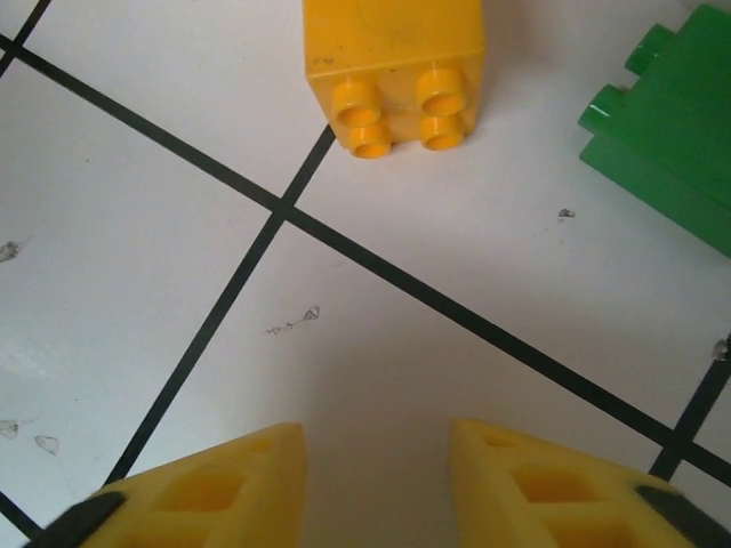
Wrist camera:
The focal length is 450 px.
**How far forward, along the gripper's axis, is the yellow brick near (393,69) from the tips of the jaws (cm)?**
1.9 cm.

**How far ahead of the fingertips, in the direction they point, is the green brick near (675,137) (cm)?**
1.9 cm.

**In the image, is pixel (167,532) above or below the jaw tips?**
Below.

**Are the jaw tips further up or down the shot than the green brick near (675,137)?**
Down.

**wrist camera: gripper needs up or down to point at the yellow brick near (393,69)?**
Up.

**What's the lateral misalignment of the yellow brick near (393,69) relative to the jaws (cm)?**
0.3 cm to the right.

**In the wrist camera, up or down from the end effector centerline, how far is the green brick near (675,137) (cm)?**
5.9 cm up.

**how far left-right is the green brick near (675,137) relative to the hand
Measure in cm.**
5.6 cm to the right.

